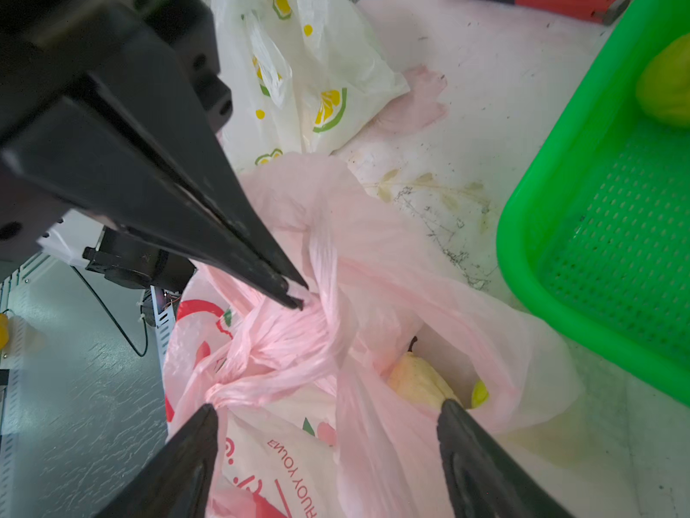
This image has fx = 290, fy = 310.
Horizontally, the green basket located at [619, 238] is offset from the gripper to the right.
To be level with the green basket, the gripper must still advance 179 millimeters.
